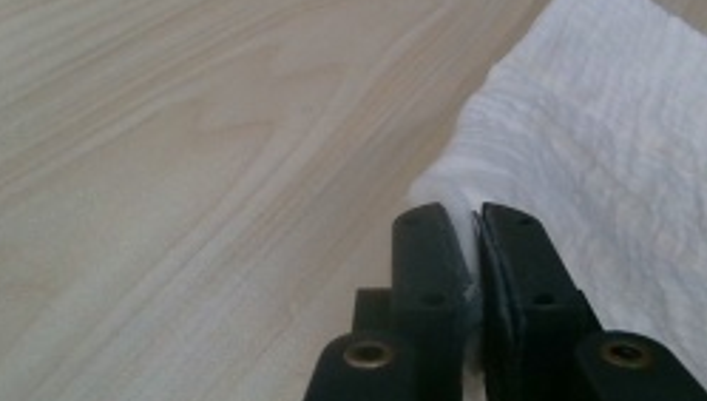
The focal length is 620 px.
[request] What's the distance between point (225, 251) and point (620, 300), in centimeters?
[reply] 12.6 cm
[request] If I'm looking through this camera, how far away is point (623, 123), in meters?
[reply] 0.250 m
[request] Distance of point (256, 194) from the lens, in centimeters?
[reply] 18.9 cm
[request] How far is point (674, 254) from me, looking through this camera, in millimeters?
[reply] 215 mm
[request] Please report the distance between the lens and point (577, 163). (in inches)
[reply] 9.0 in
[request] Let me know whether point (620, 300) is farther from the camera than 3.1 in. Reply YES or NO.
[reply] YES
